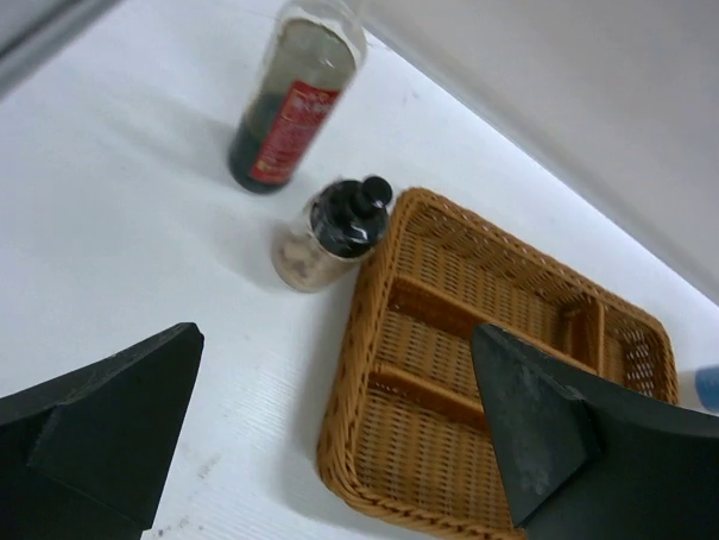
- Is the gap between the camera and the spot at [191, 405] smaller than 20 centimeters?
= no
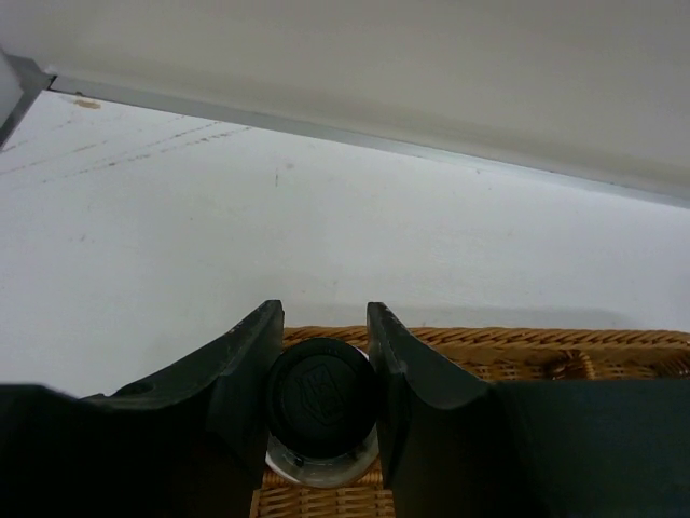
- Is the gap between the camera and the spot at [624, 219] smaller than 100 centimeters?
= yes
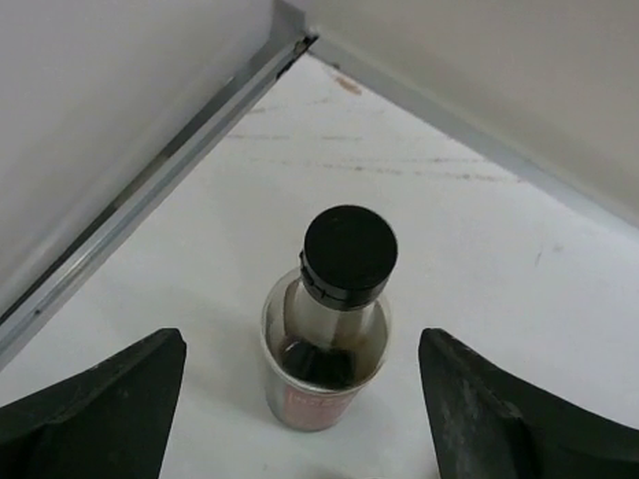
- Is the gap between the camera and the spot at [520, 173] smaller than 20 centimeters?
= no
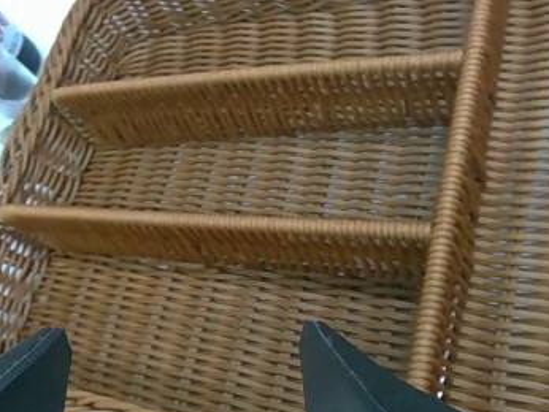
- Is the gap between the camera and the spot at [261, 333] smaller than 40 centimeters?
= yes
